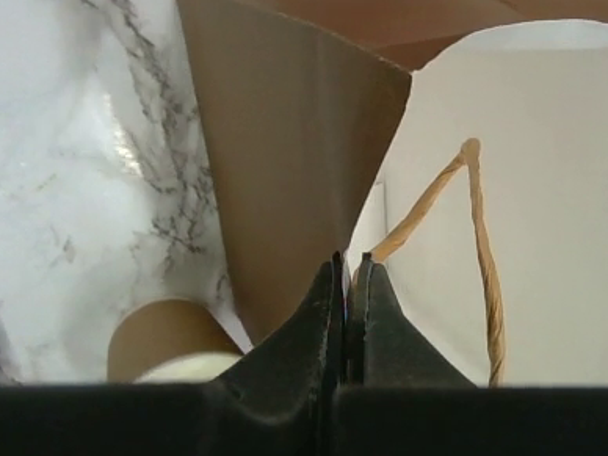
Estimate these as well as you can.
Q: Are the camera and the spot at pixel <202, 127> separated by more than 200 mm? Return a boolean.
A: true
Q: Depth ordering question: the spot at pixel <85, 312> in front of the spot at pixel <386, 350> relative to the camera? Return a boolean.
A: false
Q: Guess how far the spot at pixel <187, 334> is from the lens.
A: That's 333 mm.
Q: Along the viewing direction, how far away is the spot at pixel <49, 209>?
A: About 346 mm from the camera.
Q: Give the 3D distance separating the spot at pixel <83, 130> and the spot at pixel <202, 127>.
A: roughly 62 mm
